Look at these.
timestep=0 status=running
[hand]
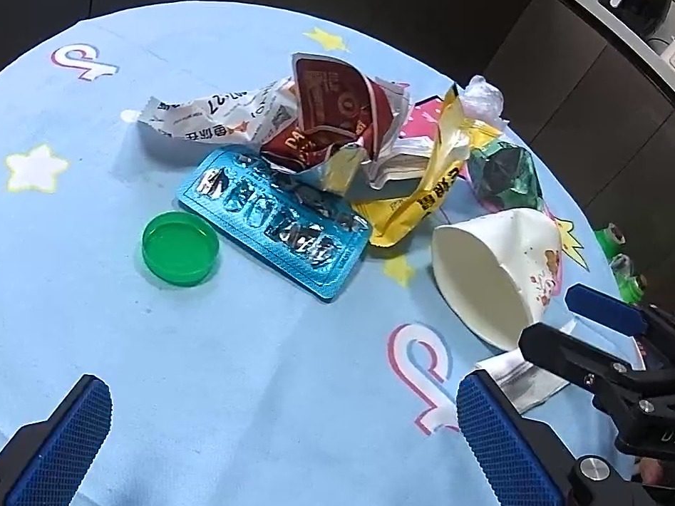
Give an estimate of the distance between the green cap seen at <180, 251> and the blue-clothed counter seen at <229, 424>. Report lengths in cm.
8.4 centimeters
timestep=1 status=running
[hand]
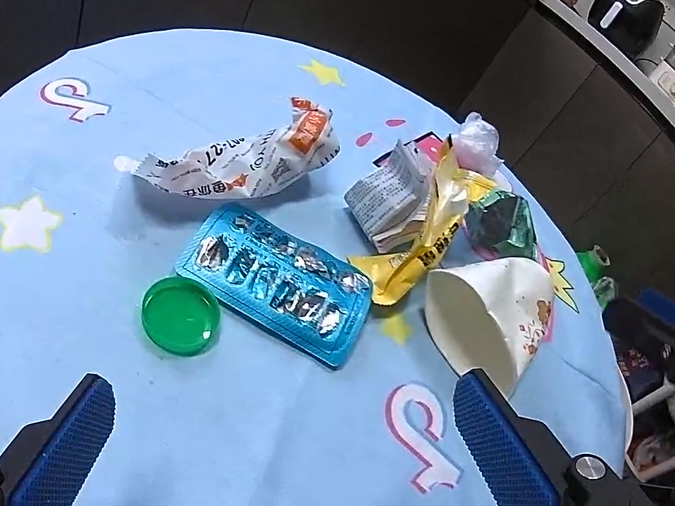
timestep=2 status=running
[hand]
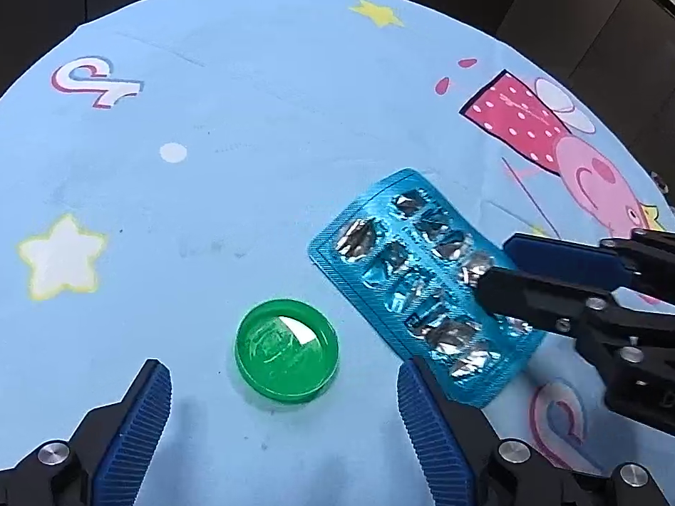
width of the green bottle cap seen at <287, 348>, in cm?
3.8 centimeters
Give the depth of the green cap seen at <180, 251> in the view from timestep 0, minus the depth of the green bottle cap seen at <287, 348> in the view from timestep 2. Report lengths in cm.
4.8 centimeters
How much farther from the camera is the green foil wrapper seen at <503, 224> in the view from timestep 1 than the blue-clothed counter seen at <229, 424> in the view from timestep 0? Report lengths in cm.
11.8 centimeters
